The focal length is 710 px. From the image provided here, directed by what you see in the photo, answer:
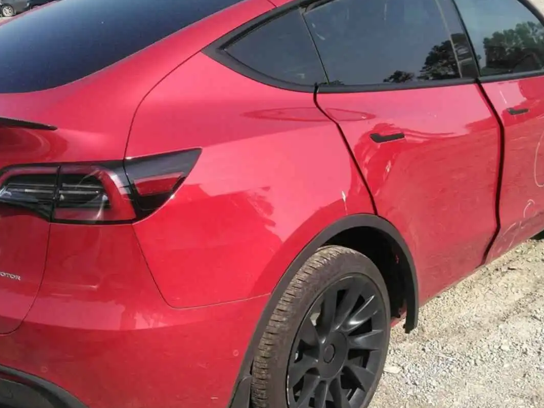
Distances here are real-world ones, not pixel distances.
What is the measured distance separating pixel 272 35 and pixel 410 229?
96 cm

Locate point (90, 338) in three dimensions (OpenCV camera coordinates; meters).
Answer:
(-0.52, 0.38, 1.98)

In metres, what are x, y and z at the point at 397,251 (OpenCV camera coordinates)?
(0.50, 0.19, 2.83)

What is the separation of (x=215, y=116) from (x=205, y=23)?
0.39 meters

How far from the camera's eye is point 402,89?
2878 mm

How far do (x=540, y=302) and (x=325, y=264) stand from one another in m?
1.93

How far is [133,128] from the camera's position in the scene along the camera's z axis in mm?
2016

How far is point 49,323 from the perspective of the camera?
6.55 ft

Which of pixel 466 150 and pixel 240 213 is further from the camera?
pixel 466 150

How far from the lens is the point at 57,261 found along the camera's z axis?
199 cm

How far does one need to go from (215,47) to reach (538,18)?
228 centimetres

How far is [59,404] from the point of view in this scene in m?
2.08

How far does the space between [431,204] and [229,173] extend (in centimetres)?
116

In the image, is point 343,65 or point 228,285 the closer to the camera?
point 228,285

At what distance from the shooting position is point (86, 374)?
2.03 metres

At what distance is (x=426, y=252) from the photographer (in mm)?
3013

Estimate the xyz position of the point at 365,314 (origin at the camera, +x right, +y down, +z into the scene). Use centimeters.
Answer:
(36, 43, 272)

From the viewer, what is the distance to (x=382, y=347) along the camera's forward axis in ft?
9.26

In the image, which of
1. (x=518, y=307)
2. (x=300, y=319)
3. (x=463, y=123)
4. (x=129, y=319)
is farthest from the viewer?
(x=518, y=307)

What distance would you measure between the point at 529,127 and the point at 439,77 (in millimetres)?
677

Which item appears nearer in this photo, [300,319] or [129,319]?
[129,319]

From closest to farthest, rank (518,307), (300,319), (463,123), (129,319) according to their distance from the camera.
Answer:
1. (129,319)
2. (300,319)
3. (463,123)
4. (518,307)

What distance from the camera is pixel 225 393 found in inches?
87.0
